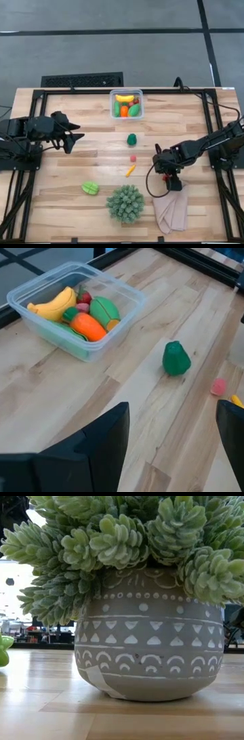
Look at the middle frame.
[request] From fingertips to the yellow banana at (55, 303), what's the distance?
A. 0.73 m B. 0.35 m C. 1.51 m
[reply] B
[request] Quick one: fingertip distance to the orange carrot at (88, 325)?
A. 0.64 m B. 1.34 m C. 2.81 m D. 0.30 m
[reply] D
